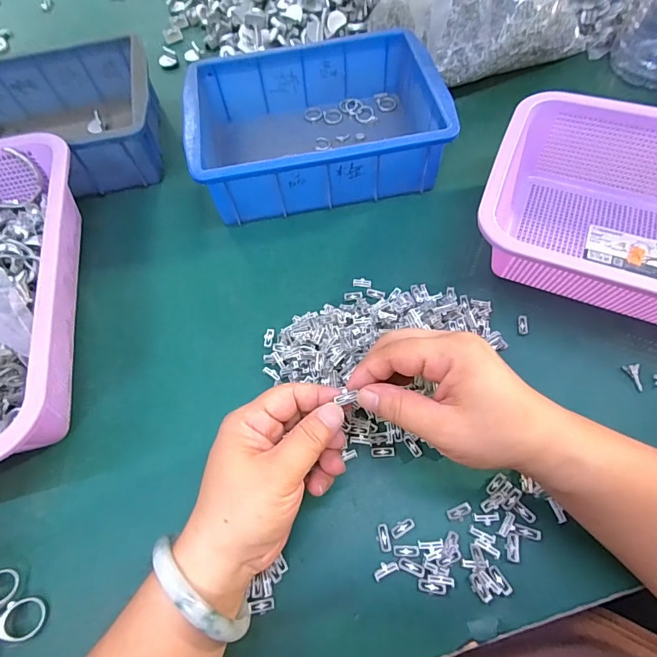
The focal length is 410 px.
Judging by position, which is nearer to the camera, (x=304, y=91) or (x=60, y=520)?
(x=60, y=520)

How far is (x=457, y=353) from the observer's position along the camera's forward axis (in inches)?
8.42

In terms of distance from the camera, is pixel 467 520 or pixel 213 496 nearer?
pixel 213 496

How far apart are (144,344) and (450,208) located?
0.318 meters

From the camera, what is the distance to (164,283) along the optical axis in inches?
15.33

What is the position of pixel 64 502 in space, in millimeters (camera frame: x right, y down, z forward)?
(-193, 127, 298)

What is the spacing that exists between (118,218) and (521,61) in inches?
19.08

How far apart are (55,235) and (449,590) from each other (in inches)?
14.90

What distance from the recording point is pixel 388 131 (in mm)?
456

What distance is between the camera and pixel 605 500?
211mm

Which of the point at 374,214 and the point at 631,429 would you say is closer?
the point at 631,429

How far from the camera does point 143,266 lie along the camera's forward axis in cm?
40.2

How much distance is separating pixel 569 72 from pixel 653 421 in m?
0.427

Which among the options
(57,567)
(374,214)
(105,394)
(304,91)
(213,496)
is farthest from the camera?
(304,91)

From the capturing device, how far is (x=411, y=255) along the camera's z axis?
1.261 ft

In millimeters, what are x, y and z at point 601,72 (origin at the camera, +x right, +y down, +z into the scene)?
(326, -306, 488)

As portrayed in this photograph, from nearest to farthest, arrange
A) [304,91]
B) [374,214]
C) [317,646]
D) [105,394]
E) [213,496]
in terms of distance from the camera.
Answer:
[213,496]
[317,646]
[105,394]
[374,214]
[304,91]

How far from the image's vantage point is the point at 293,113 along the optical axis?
0.483 meters

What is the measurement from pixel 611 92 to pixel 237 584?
2.033 ft

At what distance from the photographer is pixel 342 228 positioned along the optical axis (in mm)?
403

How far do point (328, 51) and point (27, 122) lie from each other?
38.4 cm

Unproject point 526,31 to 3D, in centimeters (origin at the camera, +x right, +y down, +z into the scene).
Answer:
(21.2, -31.8, 43.6)

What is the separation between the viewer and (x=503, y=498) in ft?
0.913
